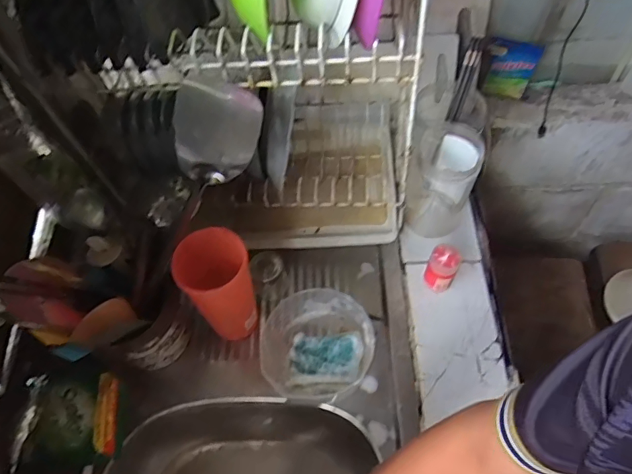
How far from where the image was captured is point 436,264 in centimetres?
64.8

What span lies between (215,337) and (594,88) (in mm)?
856

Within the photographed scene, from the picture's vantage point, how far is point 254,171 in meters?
0.67

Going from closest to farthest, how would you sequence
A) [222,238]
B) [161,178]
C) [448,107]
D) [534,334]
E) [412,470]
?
1. [412,470]
2. [222,238]
3. [161,178]
4. [448,107]
5. [534,334]

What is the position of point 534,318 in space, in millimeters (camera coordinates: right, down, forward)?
(474, 177, 1027)

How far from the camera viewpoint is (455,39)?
817 millimetres

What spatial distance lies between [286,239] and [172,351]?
0.23m

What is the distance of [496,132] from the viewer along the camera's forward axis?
901mm

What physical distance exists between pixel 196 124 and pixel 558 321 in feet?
2.93

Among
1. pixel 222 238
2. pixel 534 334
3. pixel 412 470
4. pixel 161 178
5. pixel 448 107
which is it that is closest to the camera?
pixel 412 470

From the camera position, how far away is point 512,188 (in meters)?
1.07

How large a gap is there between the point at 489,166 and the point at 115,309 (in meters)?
0.78

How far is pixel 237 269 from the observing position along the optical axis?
601mm

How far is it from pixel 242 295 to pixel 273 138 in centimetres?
21.4

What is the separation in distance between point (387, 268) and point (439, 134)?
21.1 cm

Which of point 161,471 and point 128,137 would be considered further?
point 161,471

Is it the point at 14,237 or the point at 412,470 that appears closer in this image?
the point at 412,470

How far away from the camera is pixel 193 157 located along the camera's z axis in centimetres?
48.6

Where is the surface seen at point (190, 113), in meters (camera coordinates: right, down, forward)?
(-0.130, -0.128, 0.489)

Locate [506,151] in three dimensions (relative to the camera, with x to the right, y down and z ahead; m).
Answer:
(0.383, -0.173, 0.953)

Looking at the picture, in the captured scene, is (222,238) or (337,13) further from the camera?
(222,238)

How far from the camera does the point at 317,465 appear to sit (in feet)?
2.35

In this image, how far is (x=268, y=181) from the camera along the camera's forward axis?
2.311 feet
